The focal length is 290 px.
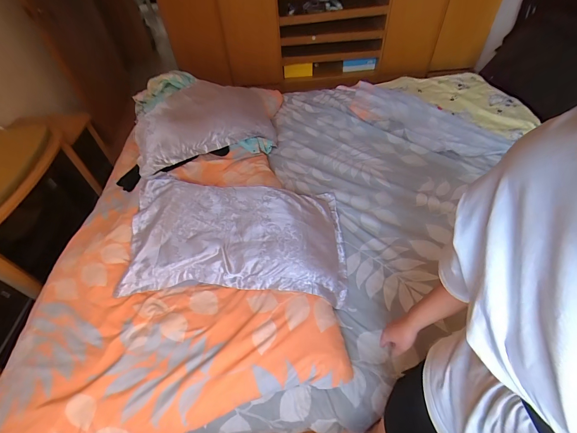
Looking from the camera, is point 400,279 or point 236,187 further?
point 236,187

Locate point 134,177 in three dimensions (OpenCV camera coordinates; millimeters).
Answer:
(-630, -160, 1167)

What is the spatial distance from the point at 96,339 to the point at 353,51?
219.3 centimetres

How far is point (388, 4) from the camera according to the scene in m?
1.89

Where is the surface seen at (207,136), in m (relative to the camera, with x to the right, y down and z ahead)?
(-0.342, -0.337, 1.207)

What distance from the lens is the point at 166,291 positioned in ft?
2.92

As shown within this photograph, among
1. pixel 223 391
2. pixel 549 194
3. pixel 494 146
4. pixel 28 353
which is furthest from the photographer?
pixel 494 146

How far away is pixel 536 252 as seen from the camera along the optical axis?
22.8 centimetres

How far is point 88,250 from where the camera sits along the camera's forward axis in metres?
0.95

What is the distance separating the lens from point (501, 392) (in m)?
0.35

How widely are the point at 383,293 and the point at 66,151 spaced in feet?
6.04

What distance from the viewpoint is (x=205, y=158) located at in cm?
119.1

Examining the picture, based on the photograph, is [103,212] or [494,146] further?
[494,146]

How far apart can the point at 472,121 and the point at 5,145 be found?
89.34 inches

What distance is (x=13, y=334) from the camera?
126.5 cm

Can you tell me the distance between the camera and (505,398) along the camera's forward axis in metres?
0.34

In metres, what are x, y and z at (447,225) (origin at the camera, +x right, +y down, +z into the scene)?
(0.603, 0.034, 1.085)

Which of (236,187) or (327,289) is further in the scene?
(236,187)

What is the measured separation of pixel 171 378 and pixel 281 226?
0.53 meters

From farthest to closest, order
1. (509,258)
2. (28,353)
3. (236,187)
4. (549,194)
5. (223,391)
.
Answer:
(236,187) → (28,353) → (223,391) → (509,258) → (549,194)

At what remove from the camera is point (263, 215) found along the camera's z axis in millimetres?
1012

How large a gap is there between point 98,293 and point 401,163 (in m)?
1.28

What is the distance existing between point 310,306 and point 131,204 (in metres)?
0.80
